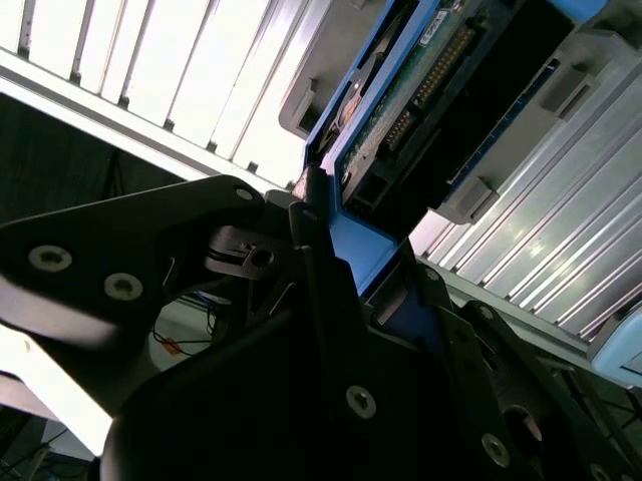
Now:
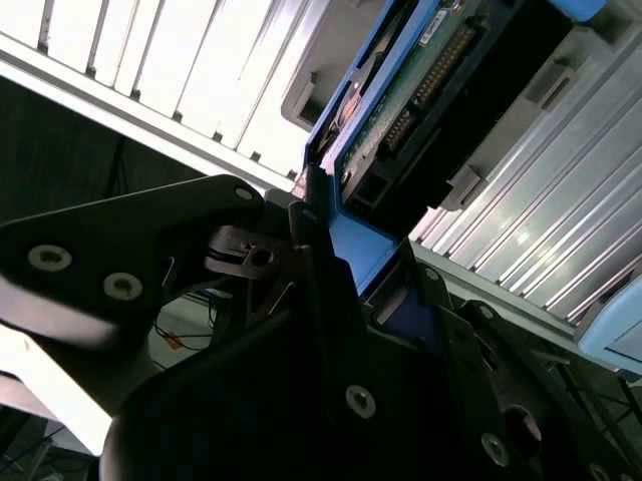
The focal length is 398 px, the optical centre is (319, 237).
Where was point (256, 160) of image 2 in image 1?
[253, 171]
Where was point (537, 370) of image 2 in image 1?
on the gripper
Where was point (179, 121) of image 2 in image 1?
[170, 130]
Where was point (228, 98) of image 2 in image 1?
[222, 106]
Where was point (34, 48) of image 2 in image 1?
[14, 53]
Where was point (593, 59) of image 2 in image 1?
[614, 65]
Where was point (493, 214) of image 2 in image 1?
[503, 227]
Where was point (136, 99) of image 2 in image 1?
[125, 107]
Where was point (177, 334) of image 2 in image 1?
[175, 339]
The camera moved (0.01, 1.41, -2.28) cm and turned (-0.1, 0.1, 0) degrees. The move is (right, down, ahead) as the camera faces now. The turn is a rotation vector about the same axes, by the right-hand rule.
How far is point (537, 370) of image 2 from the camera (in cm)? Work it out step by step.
In image 1: it moves with the camera, so can't triangulate
Estimated depth: about 10.3 cm
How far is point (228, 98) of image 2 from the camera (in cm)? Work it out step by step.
In image 1: (222, 106)
Lens distortion: small
With the camera's turn undone = (222, 106) rotated by (0.1, -0.1, 0) degrees = (221, 105)
Parallax in x = 221 - 228 = -7 px, too small to triangulate
Estimated depth: about 35.7 cm
